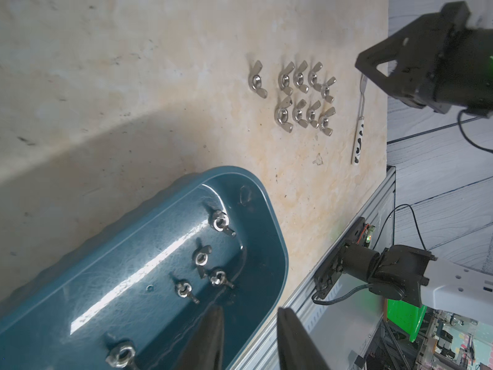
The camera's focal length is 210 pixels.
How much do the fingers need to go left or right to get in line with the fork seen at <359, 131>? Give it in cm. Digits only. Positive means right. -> +22.7
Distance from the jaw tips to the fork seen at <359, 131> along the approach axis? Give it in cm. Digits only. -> 34.8
